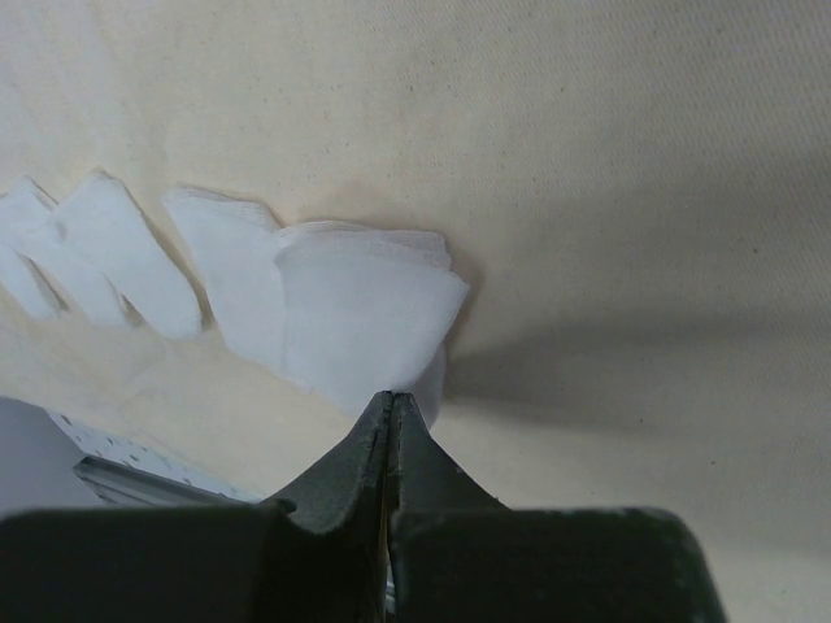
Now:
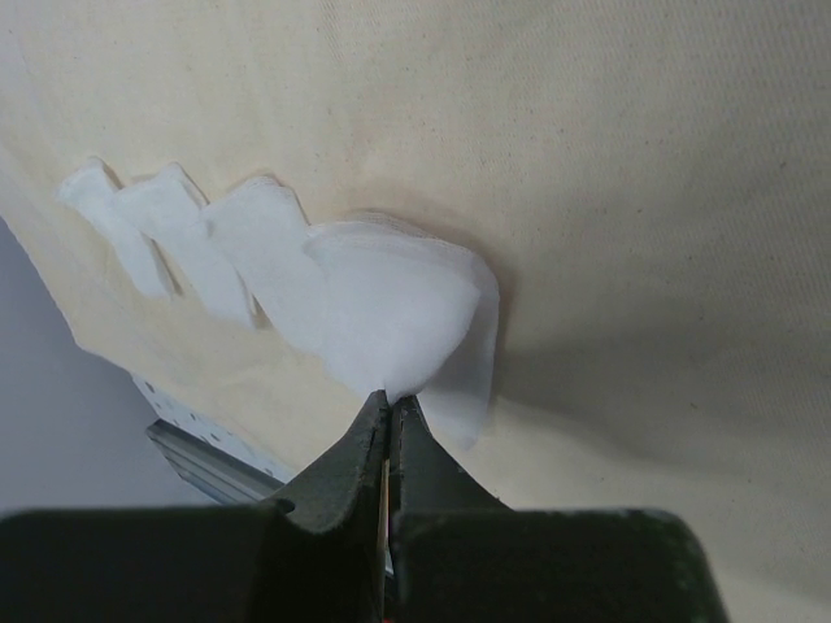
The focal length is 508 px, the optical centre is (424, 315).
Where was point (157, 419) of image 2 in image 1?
[84, 456]
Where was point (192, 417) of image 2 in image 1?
[112, 442]
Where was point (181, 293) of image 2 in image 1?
[66, 309]
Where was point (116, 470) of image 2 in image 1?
hidden
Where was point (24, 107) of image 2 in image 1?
out of view
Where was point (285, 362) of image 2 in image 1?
[167, 358]
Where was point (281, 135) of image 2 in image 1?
[106, 138]
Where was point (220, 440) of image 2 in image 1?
[138, 460]
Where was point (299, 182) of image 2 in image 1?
[131, 179]
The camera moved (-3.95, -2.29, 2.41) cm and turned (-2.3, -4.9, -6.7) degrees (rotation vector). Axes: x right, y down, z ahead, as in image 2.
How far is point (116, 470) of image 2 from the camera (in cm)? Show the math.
Match in image 1: hidden, so can't triangulate
Estimated depth ≈ 51.0 cm
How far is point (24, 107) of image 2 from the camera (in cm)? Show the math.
Match in image 1: out of view, so can't triangulate
Estimated depth ≈ 23.0 cm
